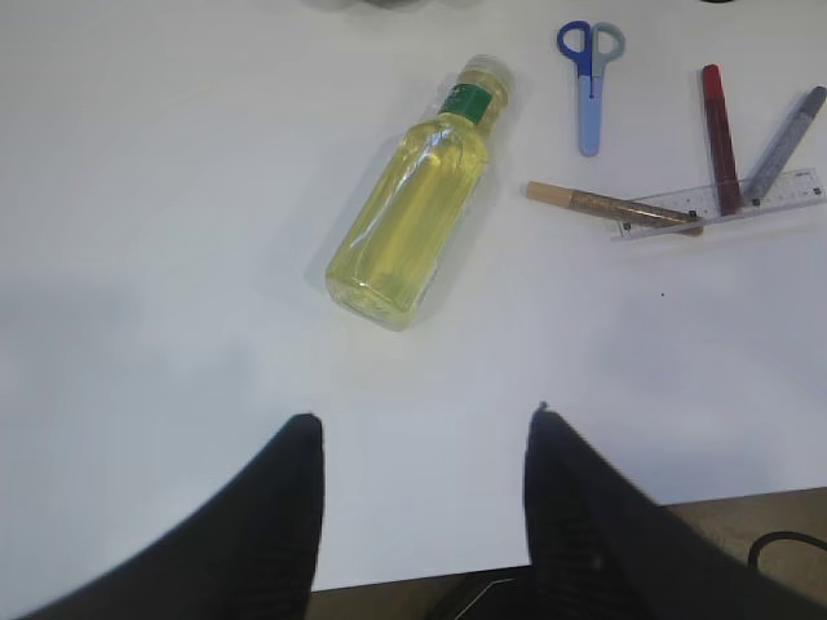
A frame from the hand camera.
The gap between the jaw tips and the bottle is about 29.8 centimetres.
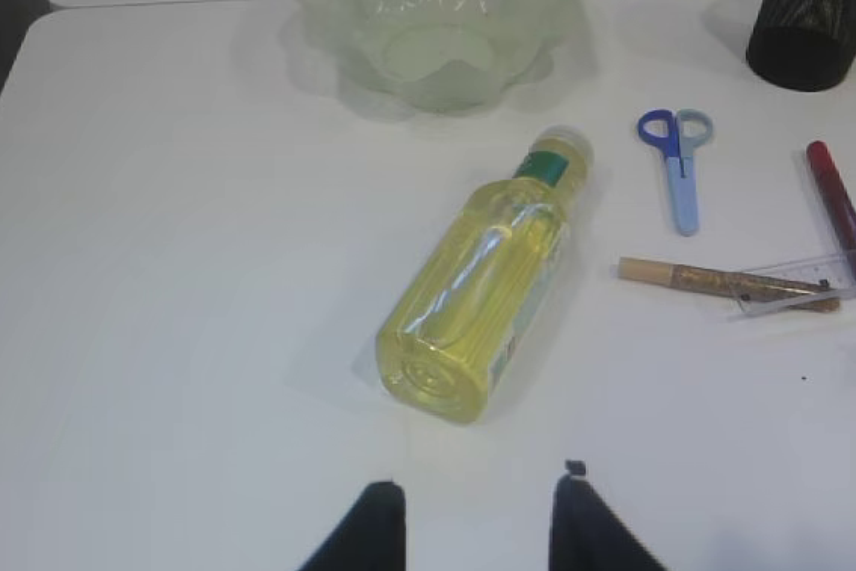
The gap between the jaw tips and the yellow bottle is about 26.4 centimetres.
